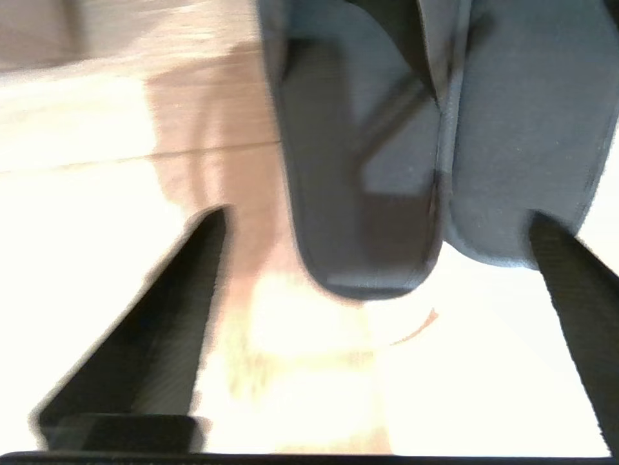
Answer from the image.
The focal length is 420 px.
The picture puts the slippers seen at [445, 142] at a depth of 8 inches.
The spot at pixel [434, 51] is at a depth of 7 inches.
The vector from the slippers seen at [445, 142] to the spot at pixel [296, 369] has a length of 6 inches.
